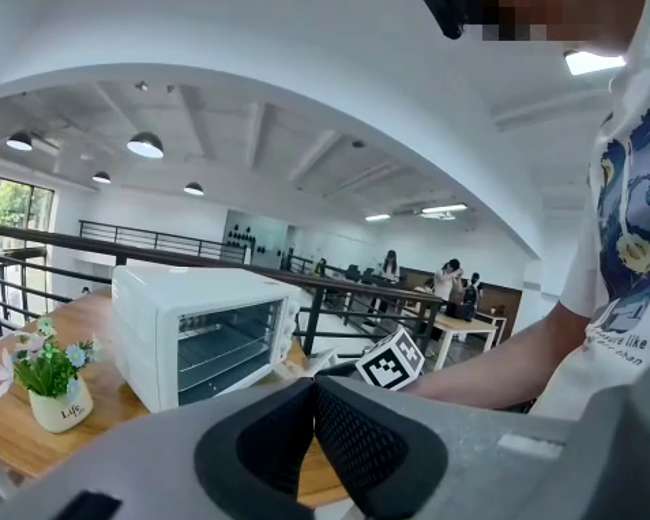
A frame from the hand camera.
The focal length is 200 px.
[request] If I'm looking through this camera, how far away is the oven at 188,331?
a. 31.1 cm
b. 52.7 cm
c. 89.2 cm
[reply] b.
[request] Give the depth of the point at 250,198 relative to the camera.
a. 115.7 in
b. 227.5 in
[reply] b.
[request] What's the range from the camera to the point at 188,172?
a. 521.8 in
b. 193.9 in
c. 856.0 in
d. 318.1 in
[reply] b.
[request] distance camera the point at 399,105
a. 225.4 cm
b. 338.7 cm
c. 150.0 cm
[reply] c.
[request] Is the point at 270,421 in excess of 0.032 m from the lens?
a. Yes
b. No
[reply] a.
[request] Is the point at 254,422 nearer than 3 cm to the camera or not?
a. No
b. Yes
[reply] a.
